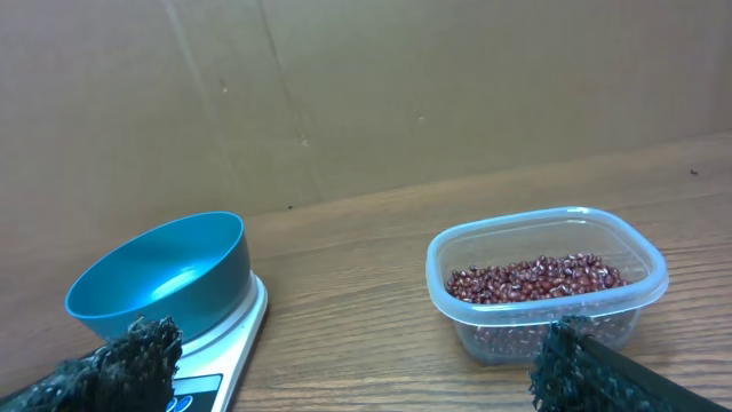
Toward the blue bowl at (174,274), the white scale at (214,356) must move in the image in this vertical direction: up.
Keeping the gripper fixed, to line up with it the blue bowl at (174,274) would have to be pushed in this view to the right.
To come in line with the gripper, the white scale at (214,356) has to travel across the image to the right.
